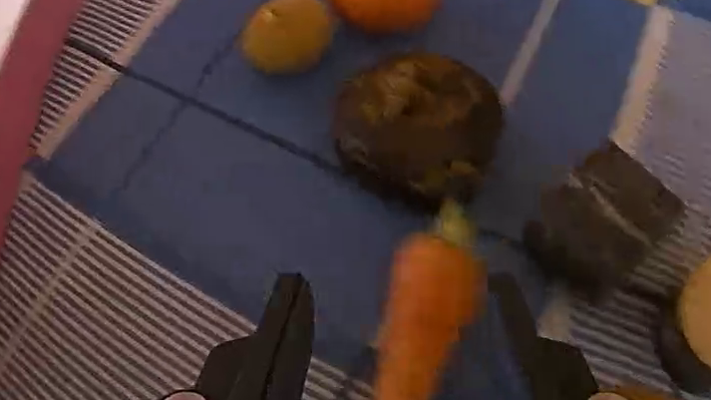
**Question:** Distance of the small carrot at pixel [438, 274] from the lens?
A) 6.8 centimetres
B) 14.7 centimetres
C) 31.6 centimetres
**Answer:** B

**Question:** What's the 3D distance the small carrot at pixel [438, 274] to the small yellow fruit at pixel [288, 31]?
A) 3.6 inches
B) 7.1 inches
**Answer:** A

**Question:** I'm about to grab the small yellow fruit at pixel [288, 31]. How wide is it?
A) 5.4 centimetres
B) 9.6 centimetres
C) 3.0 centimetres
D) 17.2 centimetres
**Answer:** C

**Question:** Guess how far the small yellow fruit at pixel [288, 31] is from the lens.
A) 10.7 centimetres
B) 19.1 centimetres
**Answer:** B

